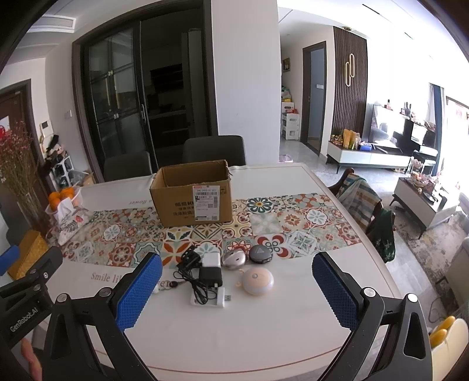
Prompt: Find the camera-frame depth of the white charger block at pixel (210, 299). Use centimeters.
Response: 35.6 cm

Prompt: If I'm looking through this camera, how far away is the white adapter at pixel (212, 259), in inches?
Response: 16.9 in

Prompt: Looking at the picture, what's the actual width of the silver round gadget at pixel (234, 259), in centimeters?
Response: 6.3 cm

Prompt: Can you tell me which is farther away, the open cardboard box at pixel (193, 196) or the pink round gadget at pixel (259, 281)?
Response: the open cardboard box

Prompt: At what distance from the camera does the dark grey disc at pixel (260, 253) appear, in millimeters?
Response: 441 mm

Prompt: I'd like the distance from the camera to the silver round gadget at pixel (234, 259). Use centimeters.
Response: 42.8 cm

